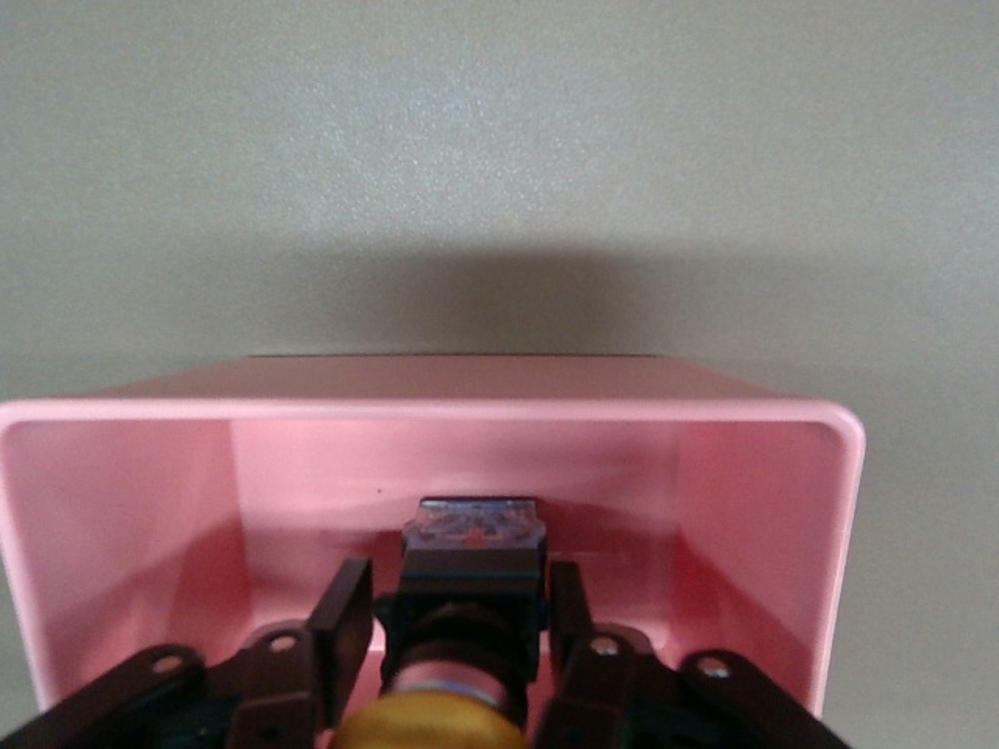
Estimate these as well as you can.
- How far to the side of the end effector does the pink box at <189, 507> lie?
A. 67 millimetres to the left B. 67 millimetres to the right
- A. 67 millimetres to the left
